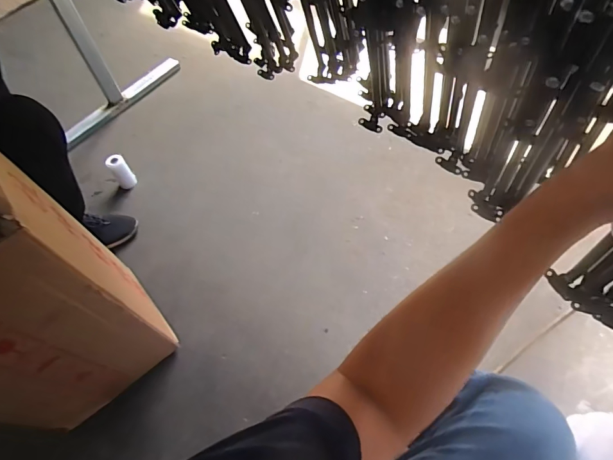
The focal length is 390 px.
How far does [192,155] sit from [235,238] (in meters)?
0.415

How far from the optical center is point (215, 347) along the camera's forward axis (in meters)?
0.924

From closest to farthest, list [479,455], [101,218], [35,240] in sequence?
[479,455] → [35,240] → [101,218]

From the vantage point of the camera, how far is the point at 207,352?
0.926m

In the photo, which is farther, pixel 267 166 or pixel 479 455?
pixel 267 166

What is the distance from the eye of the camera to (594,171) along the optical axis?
0.215m

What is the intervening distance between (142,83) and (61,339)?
1058 millimetres

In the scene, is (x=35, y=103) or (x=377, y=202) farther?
(x=377, y=202)

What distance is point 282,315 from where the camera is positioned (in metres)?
0.975

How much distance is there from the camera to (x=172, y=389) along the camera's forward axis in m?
0.910

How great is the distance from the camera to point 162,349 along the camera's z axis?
0.874 meters

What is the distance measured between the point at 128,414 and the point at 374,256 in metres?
0.707

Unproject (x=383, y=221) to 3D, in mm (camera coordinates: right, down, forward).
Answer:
(217, -23, 1101)

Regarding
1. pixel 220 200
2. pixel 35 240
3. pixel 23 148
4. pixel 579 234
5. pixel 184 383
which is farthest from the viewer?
pixel 220 200

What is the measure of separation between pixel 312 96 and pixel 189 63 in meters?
0.513

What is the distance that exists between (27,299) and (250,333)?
0.497 m

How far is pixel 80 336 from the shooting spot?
0.672 meters

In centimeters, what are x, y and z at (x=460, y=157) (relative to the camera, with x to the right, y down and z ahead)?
(18.4, -8.6, 46.6)

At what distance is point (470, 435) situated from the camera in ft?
1.415

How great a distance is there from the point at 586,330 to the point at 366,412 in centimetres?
85.8

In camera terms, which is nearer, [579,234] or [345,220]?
[579,234]

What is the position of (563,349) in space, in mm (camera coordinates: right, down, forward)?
(580, 268, 881)

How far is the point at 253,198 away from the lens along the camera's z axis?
120.6cm
